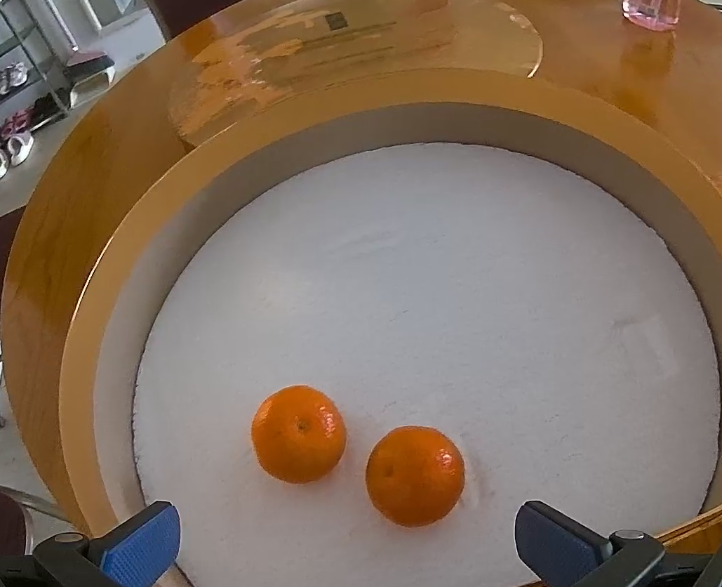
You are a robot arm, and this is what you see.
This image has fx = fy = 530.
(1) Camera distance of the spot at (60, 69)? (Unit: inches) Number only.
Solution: 94.5
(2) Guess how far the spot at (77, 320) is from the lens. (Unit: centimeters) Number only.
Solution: 25.8
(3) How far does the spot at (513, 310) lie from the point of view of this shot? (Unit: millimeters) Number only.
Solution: 289
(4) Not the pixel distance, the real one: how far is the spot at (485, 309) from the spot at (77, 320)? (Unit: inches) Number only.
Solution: 9.0
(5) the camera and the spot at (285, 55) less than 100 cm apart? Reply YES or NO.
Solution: YES
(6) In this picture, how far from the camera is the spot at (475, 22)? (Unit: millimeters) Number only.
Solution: 466
